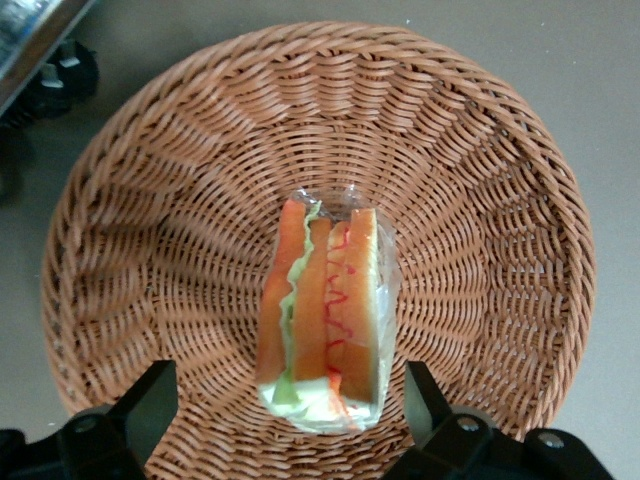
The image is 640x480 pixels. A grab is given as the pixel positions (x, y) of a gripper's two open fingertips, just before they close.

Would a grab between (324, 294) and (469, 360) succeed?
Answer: No

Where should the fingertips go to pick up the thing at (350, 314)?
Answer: [[244, 379], [389, 280]]

